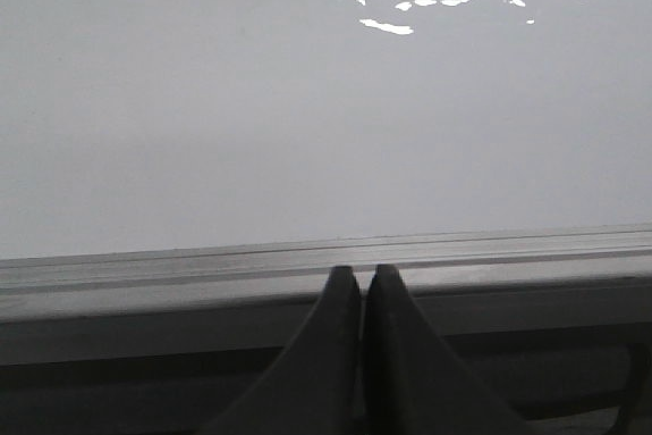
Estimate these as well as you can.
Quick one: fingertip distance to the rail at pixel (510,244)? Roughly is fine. 9 cm
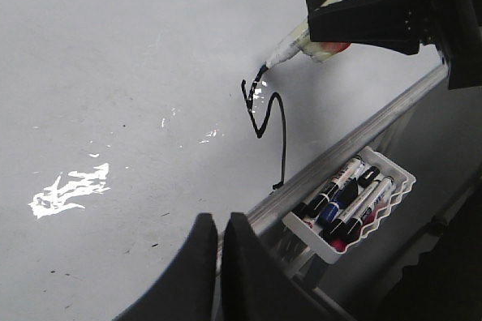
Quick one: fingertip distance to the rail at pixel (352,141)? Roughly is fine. 29 cm
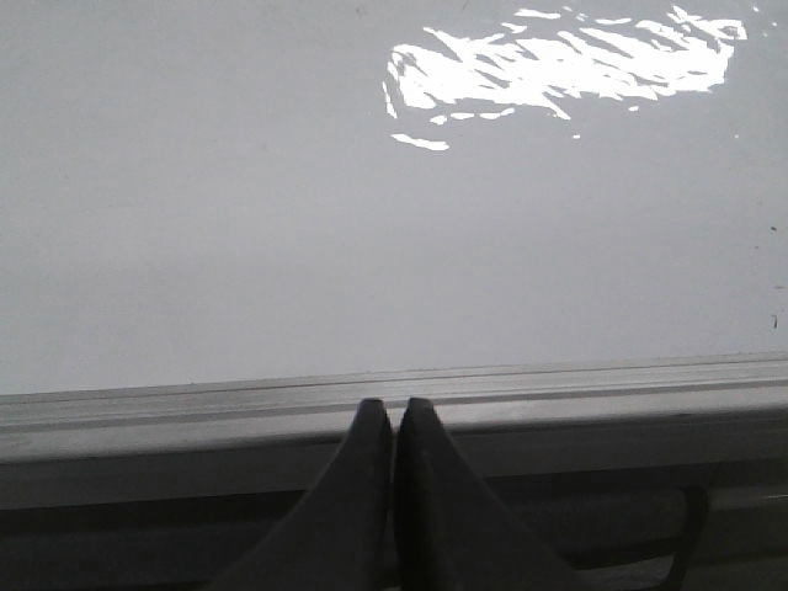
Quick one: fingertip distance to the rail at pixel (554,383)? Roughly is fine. 9 cm
